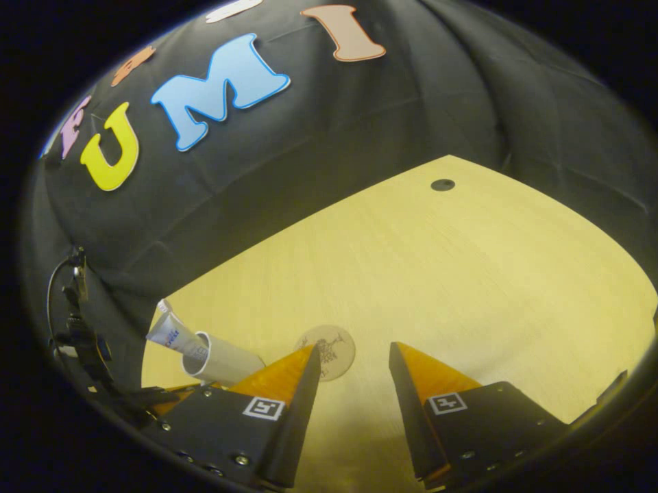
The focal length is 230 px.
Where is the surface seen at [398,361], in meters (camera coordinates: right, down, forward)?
(0.043, 0.084, 0.118)

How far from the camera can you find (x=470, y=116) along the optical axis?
46.3 centimetres

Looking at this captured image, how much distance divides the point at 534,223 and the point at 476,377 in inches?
11.96

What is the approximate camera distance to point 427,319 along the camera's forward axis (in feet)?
0.795

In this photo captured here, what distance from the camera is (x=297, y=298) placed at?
1.227ft

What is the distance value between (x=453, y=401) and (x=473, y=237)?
32.4 centimetres

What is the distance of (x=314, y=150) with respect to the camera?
53.0 cm

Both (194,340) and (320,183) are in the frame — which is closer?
(194,340)

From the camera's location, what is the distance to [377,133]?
0.528 metres

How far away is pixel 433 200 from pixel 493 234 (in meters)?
0.172

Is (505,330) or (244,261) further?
(244,261)

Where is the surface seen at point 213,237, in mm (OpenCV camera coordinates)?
(-361, -34, 618)

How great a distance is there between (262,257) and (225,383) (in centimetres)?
37.8

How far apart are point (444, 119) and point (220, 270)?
88.3 cm

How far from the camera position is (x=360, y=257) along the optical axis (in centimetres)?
38.8

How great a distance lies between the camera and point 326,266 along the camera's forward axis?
410 mm

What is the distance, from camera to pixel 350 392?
0.208 meters

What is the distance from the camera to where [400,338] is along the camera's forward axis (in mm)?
239

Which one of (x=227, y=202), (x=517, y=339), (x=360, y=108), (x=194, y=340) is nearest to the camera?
(x=517, y=339)

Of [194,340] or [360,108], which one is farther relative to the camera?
[360,108]

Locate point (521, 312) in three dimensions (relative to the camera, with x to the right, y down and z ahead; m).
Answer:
(0.231, 0.091, 0.179)

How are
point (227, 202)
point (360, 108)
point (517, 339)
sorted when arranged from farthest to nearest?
point (227, 202)
point (360, 108)
point (517, 339)

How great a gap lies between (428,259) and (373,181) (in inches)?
15.29
